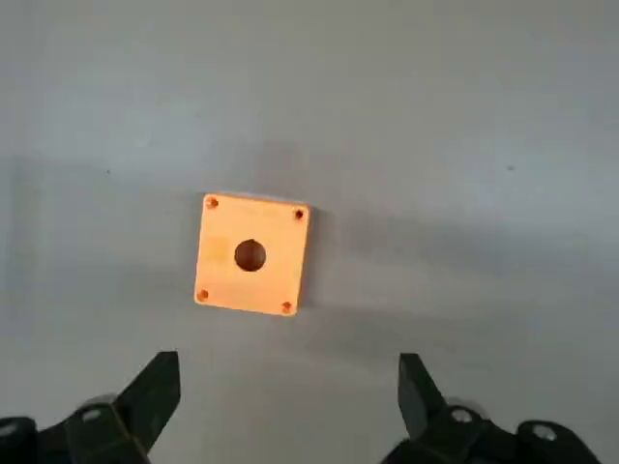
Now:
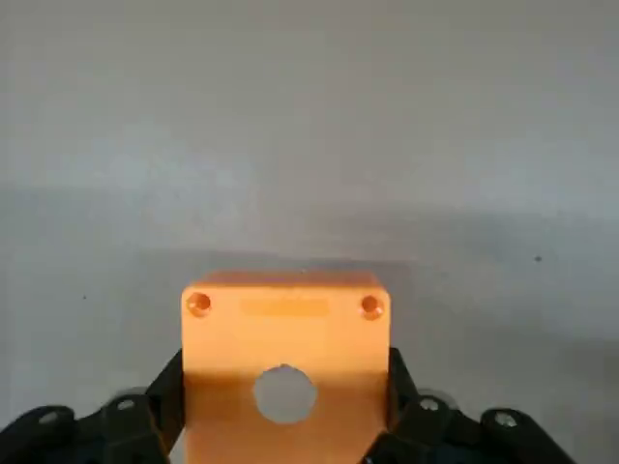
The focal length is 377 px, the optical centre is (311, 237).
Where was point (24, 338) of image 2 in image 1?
[48, 208]
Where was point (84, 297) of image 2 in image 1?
[106, 173]
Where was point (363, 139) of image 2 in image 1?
[370, 48]
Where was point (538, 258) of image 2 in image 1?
[513, 169]
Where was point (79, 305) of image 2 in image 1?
[101, 181]
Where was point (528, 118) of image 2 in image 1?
[516, 43]
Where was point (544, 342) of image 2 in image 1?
[511, 245]
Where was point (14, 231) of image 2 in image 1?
[44, 106]
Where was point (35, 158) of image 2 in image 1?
[68, 38]
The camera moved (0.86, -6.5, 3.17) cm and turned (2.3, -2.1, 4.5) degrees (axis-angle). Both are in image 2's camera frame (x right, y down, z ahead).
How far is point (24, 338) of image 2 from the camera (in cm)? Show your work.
In image 1: (48, 208)
Lens distortion: small
Without the rotation = (48, 208) rotated by (-2.3, 2.1, -4.5) degrees = (67, 243)
Disparity in y = 243 − 338 = -95 px
Pixels from centre = 243 − 237 = 6 px
Depth = (focal length × move down − pixels from centre × move ahead) / disparity = (377 × (-6.5) − 6 × 3.17) / (-95) = (-2450.5 − 19.02) / (-95) = -2469.52 / (-95) = 26.0 cm
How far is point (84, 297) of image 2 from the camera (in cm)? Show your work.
In image 1: (106, 173)
Lens distortion: small
Without the rotation = (106, 173) rotated by (-2.3, 2.1, -4.5) degrees = (121, 205)
Disparity in y = 205 − 297 = -92 px
Pixels from centre = 205 − 237 = -32 px
Depth = (focal length × move down − pixels from centre × move ahead) / disparity = (377 × (-6.5) − (-32) × 3.17) / (-92) = (-2450.5 − (-101.44)) / (-92) = -2349.06 / (-92) = 25.5 cm
